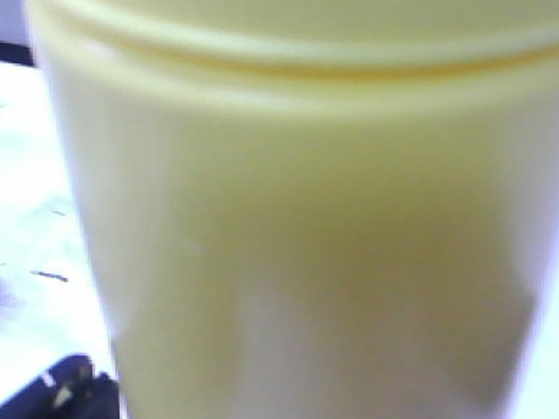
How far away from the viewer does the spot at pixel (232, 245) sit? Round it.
About 0.08 meters
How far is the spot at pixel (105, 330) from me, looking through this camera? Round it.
About 0.23 meters
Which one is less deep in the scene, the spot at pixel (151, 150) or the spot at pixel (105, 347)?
The spot at pixel (151, 150)
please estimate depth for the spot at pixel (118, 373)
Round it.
About 0.12 meters
